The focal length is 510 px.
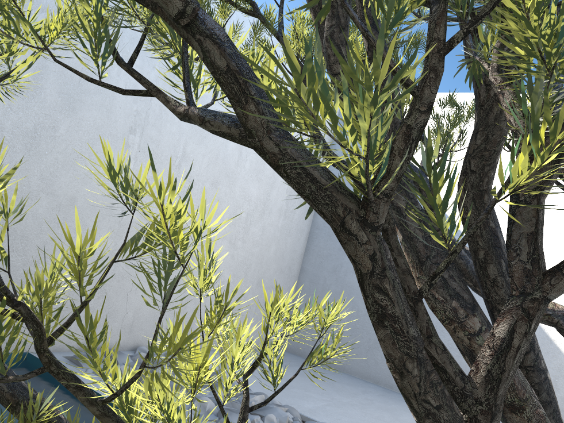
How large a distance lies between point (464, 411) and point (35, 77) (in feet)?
10.1

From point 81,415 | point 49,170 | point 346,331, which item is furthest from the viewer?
point 346,331

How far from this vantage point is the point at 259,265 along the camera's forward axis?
4653 mm

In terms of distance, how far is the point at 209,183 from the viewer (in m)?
4.00

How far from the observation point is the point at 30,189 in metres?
2.87

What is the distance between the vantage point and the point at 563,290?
0.22 meters

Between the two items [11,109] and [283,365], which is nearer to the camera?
[11,109]

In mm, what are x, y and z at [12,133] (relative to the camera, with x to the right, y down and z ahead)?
(-1441, -417, 2757)

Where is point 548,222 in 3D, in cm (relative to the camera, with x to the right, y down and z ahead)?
(213, 9, 404)

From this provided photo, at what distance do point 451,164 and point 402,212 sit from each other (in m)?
4.32

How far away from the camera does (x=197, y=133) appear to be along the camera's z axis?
12.6 ft

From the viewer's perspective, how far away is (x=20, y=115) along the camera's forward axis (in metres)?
2.78

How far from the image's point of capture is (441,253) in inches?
19.7

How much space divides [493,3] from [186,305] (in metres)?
3.96

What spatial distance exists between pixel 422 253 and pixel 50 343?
358mm

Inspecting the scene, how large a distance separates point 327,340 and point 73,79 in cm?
300

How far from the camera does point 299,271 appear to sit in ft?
17.1

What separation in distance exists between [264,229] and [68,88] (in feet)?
7.10

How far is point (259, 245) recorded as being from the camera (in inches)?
182

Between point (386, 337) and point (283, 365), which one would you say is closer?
point (386, 337)

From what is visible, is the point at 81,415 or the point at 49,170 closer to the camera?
the point at 81,415

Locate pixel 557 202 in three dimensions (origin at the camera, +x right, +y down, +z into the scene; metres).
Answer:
(2.19, -0.07, 4.04)

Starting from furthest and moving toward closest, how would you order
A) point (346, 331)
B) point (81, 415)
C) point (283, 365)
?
point (346, 331) > point (283, 365) > point (81, 415)
